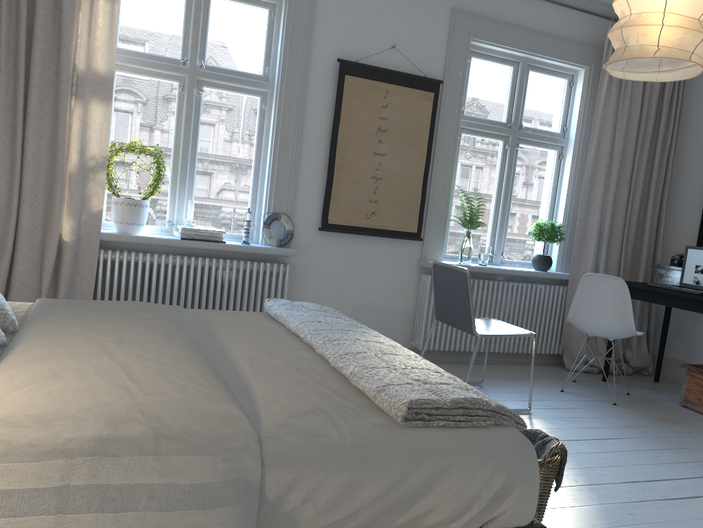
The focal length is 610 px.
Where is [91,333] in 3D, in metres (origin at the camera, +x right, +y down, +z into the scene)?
(-0.71, 0.16, 1.66)

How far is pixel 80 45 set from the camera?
3271mm

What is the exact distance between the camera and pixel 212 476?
46.0 inches

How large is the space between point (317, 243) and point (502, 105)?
1.84 metres

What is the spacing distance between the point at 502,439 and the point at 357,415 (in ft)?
1.15

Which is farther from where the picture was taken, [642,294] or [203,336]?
[642,294]

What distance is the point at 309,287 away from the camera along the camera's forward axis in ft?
13.7

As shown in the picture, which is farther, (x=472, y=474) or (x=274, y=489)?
(x=472, y=474)

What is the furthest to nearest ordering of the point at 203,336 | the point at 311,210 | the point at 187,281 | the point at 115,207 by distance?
the point at 311,210 > the point at 187,281 > the point at 115,207 > the point at 203,336

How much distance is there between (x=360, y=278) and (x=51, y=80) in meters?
2.24

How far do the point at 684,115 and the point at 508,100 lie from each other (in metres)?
1.51

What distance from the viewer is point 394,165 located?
4237 millimetres

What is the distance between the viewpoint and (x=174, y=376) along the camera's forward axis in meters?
1.44

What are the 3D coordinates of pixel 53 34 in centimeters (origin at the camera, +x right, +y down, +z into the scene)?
(-159, -129, 325)

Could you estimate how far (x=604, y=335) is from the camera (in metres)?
3.97

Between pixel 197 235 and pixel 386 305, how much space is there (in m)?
1.46

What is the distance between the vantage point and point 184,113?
3814mm

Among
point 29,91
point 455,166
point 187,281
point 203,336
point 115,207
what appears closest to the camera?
point 203,336

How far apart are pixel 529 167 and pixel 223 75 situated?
8.07ft

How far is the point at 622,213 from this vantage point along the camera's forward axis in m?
4.72

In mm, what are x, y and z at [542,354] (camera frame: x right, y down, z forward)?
(1552, 642, 4941)

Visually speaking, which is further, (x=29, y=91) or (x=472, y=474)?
(x=29, y=91)

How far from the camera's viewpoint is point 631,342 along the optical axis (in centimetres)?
484
